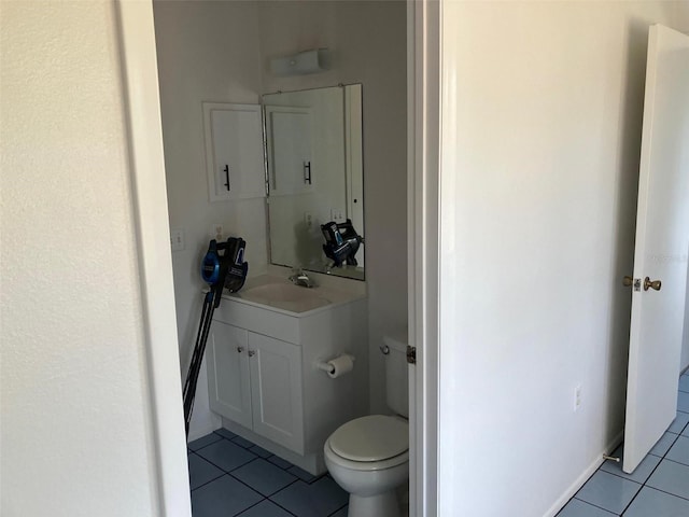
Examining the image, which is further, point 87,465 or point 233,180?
point 233,180

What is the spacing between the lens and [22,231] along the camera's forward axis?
860 millimetres

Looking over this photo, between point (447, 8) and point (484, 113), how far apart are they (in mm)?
338

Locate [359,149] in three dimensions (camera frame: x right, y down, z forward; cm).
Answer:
(7, -53, 285)

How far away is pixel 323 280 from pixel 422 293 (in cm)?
151

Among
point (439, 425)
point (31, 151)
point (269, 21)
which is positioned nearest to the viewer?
point (31, 151)

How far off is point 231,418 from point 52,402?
2317mm

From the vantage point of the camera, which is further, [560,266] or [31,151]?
[560,266]

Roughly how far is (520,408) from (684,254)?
4.95ft

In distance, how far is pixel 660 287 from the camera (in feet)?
8.42

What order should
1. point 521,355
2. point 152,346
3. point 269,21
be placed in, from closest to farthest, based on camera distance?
point 152,346 < point 521,355 < point 269,21

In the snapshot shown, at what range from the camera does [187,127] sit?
2.94 m

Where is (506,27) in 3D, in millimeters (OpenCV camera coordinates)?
(476, -679, 1727)

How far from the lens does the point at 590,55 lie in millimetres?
2201

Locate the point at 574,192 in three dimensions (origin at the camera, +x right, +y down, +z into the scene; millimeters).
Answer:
(872, -251, 2229)

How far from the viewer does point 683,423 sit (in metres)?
3.14

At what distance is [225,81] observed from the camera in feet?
10.1

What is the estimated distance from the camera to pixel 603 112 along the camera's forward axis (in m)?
2.36

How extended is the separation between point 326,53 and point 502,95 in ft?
4.39

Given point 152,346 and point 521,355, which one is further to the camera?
point 521,355

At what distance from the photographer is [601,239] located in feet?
8.18

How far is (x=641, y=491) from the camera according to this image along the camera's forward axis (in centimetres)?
254

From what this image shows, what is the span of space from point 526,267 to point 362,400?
1326 millimetres
